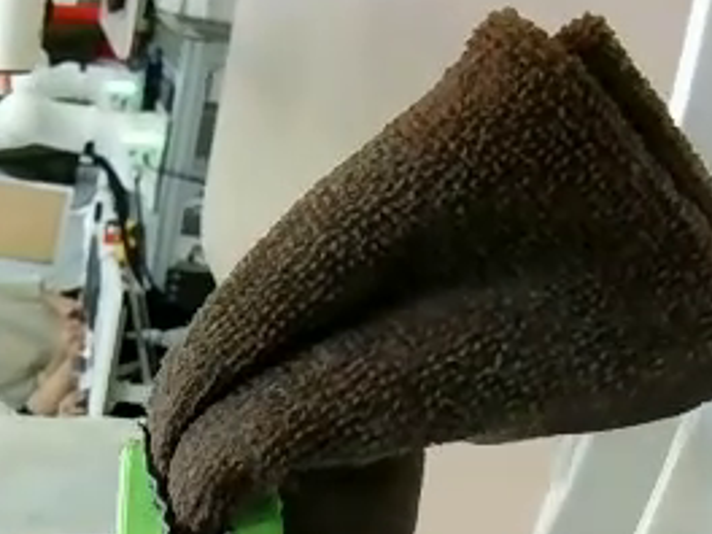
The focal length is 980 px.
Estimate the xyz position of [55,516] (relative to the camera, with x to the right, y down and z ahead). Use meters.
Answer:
(-0.230, 0.199, 0.732)

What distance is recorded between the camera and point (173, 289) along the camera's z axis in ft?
7.546

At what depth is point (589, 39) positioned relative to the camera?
0.104 m

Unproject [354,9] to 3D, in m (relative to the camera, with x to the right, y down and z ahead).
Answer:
(0.002, -0.155, 0.583)

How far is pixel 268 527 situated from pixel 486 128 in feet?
0.176

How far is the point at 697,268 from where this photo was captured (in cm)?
10.7

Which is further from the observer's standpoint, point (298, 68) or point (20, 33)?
point (298, 68)

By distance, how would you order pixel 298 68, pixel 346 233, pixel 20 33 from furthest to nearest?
pixel 298 68 → pixel 20 33 → pixel 346 233

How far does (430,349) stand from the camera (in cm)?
11.2

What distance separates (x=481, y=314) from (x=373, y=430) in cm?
1.8

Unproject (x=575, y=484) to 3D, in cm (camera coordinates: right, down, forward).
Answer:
(6.2, 5.9, 26.4)

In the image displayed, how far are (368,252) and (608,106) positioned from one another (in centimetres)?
3.1

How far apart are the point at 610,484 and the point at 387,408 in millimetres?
169

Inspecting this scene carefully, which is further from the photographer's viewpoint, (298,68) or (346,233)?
(298,68)

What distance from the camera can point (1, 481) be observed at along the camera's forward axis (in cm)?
70.2

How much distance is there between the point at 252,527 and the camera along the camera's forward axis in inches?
4.59

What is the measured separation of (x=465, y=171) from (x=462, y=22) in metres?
0.347

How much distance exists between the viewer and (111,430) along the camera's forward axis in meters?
0.790

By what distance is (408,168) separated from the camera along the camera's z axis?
0.354ft

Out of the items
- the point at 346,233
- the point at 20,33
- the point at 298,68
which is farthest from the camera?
the point at 298,68

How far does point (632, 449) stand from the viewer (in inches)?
10.19

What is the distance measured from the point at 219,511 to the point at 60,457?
668 mm
